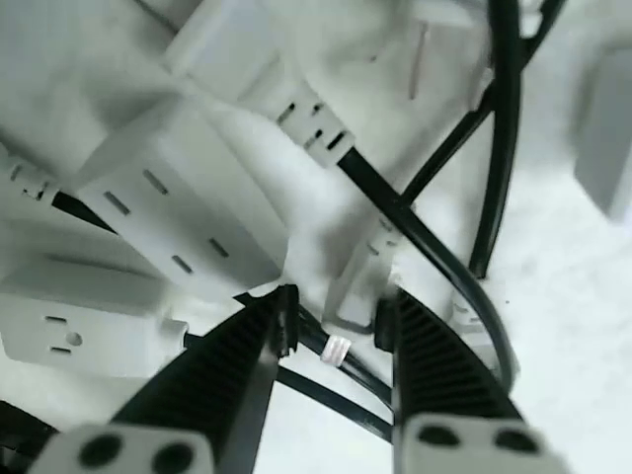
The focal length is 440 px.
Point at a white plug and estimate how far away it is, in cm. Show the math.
Position in the image: (165, 182)
Edge pixels: (121, 130), (245, 289)
Apparent size = √((245 - 121)² + (289 - 130)²) = 202 px
Physical size ≈ 4.8 cm
Distance from the camera = focal length × physical size / apparent size = 440 × 4.8 / 202 = 10.5 cm
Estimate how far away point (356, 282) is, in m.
0.116
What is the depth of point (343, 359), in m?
0.148
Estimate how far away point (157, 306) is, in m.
0.134
